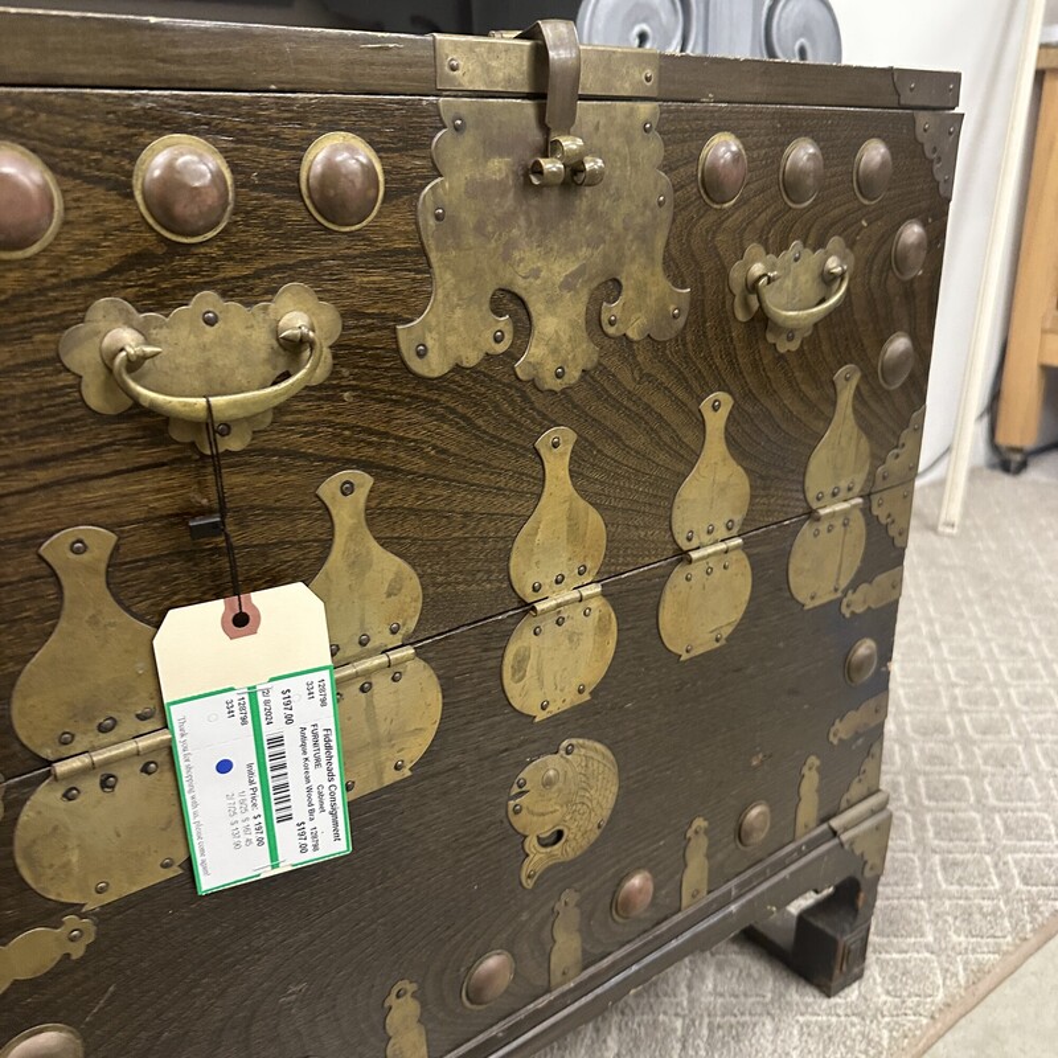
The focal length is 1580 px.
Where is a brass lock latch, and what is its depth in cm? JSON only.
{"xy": [562, 110], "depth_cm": 70.2}
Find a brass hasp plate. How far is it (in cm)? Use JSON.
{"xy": [542, 240], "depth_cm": 72.8}
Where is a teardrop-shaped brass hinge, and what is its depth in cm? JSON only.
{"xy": [373, 644], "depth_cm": 73.8}
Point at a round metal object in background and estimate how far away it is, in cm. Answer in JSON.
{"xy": [184, 188], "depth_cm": 62.2}
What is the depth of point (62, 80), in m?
0.59
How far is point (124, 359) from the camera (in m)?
0.61
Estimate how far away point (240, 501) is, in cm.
67.6
